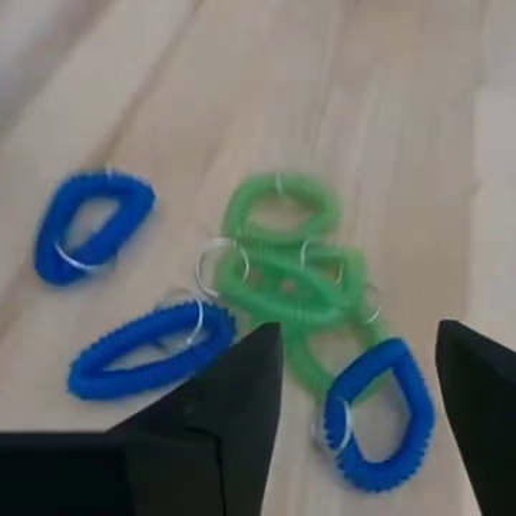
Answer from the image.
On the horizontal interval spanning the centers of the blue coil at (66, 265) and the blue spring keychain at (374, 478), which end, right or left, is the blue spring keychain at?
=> right
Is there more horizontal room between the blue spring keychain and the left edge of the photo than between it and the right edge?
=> yes
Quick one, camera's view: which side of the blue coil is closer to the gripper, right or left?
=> right
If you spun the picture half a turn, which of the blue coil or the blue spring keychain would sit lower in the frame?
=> the blue coil
